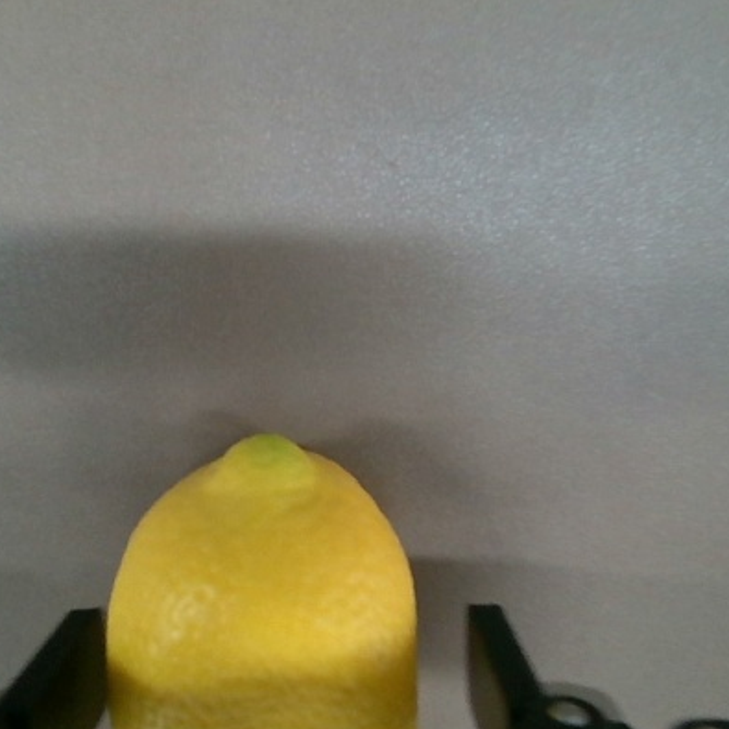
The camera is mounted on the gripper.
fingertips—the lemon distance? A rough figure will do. 2 inches.
